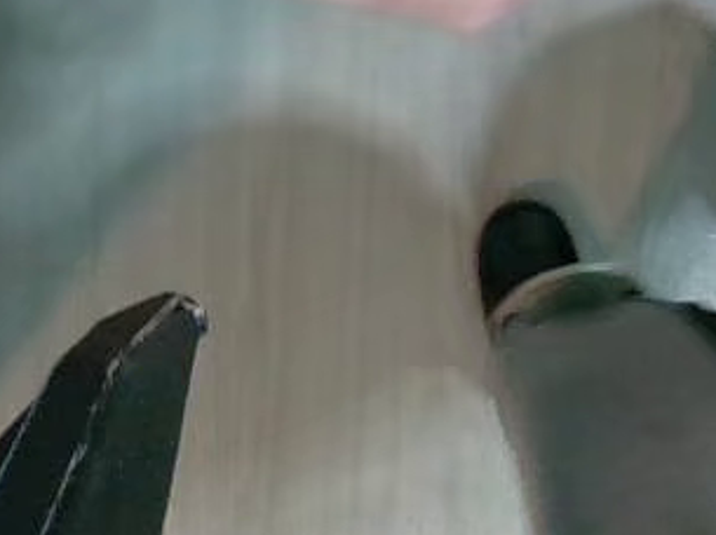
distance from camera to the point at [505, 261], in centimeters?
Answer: 60.4 centimeters, roughly.
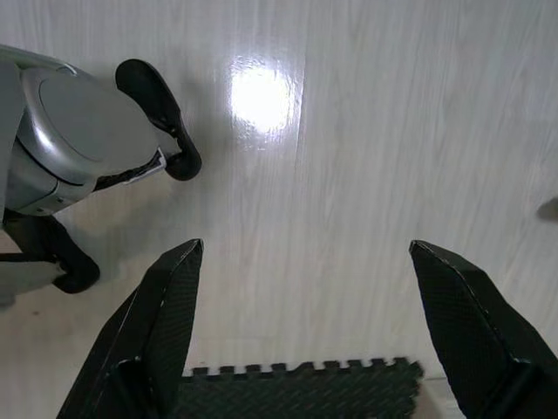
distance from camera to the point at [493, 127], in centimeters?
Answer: 60.1 centimeters, roughly.
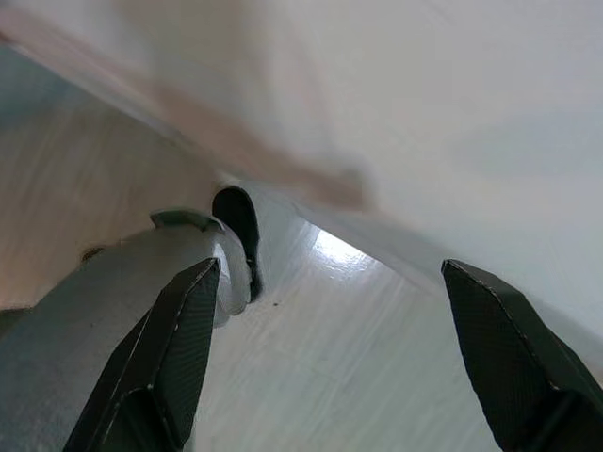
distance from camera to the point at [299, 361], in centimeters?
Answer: 68.3 centimeters, roughly.
